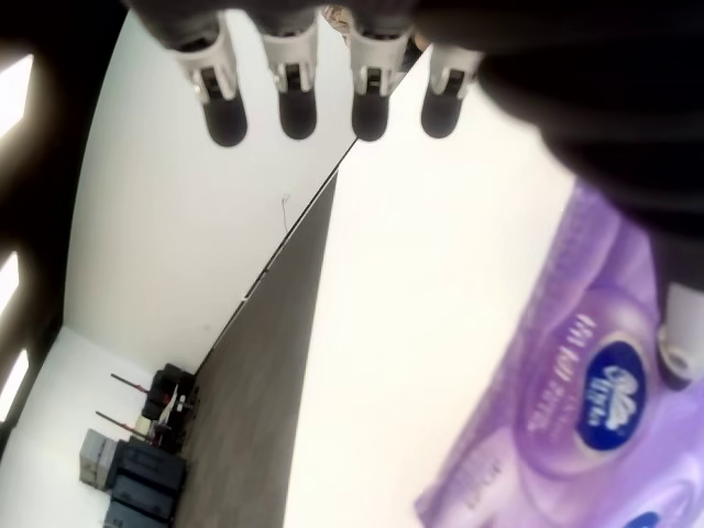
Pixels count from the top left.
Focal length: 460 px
pixel (688, 413) camera depth: 0.06m.
distance between pixel (688, 413) and pixel (266, 113): 3.37m.
distance from camera to pixel (266, 113): 3.16m.
